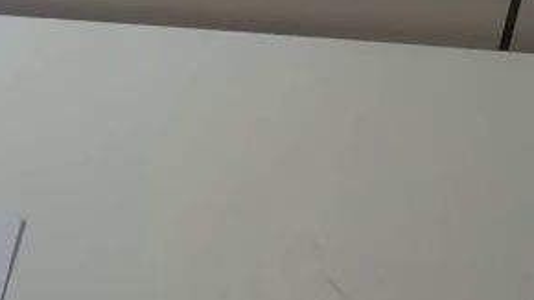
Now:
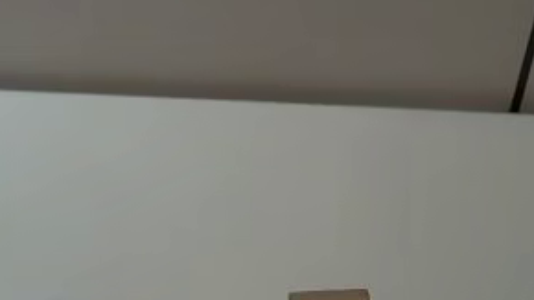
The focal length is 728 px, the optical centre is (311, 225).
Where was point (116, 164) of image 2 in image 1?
[96, 87]
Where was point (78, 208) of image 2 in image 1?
[49, 127]
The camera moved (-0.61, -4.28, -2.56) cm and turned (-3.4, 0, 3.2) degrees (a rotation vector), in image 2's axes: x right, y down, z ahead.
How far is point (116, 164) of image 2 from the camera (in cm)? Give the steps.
In image 1: (96, 87)
Lens distortion: small
Corrected for the turn = (96, 87) rotated by (3.4, 0, -3.2) degrees = (85, 54)
Shift in y = 54 - 164 = -110 px
Pixels from centre = 54 - 225 = -171 px
Depth = (focal length * move down - pixels from centre * move ahead) / shift = (728 * (-4.28) - (-171) * (-2.56)) / (-110) = (-3115.84 - 437.76) / (-110) = -3553.6 / (-110) = 32.3 cm
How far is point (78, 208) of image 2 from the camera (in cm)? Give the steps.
In image 1: (49, 127)
Lens distortion: small
Corrected for the turn = (49, 127) rotated by (3.4, 0, -3.2) degrees = (40, 98)
Shift in y = 98 - 208 = -110 px
Pixels from centre = 98 - 225 = -127 px
Depth = (focal length * move down - pixels from centre * move ahead) / shift = (728 * (-4.28) - (-127) * (-2.56)) / (-110) = (-3115.84 - 325.12) / (-110) = -3440.96 / (-110) = 31.3 cm
